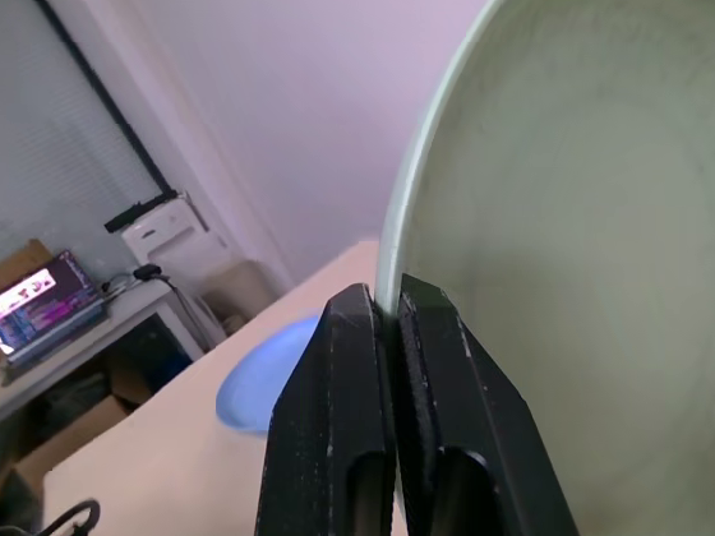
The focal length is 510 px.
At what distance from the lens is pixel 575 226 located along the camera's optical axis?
0.132 metres

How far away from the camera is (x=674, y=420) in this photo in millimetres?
150

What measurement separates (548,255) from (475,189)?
0.028 m

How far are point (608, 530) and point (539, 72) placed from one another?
11.7 centimetres

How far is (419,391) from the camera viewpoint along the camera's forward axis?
0.069 metres

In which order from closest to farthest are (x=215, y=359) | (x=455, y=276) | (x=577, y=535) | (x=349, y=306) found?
(x=577, y=535), (x=349, y=306), (x=455, y=276), (x=215, y=359)

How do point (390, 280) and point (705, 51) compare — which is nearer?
point (390, 280)

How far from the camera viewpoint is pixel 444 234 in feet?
0.365

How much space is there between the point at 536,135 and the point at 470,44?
44 mm

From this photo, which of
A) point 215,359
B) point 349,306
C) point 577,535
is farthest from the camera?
point 215,359

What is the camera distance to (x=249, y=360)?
2.068ft

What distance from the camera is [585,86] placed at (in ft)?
0.424

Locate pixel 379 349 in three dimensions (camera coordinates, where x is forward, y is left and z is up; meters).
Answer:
(0.072, -0.003, -0.011)

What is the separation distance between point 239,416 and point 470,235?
499 mm

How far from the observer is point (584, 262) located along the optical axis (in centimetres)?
13.3

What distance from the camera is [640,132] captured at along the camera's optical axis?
14.1 cm

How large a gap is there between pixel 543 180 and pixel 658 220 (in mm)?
45

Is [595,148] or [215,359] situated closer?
[595,148]

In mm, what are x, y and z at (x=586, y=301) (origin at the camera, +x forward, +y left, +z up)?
(134, -60, -9)

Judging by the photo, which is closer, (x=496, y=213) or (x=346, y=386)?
(x=346, y=386)

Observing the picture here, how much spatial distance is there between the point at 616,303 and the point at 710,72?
0.240 ft

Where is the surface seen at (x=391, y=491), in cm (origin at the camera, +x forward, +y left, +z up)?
(6.2, -0.4, -2.8)

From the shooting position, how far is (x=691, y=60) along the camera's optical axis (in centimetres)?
14.5
